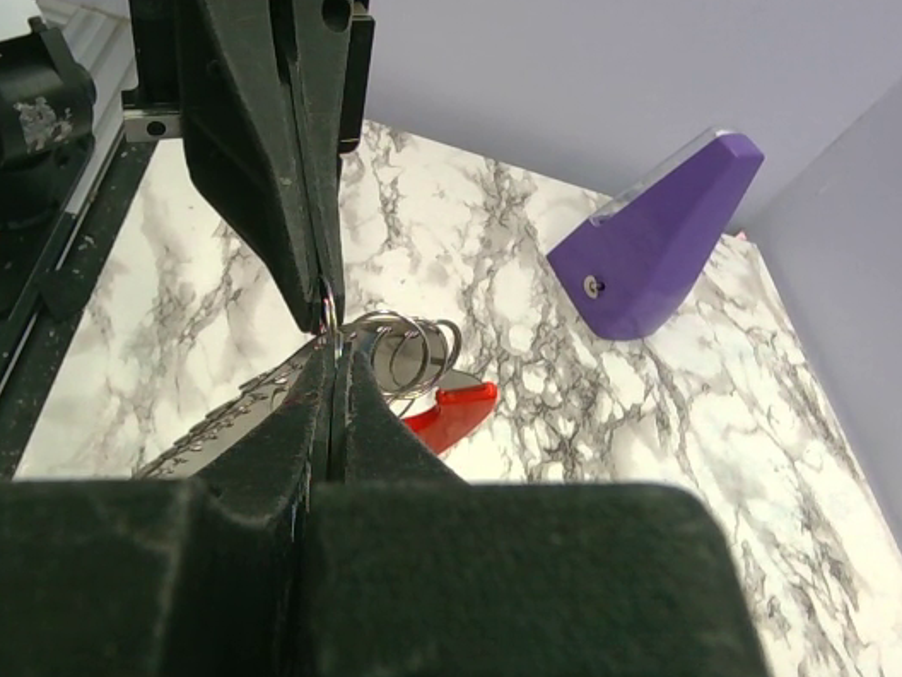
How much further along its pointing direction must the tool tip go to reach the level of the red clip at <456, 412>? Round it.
Approx. 2 cm.
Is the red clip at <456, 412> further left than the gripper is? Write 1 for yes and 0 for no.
0
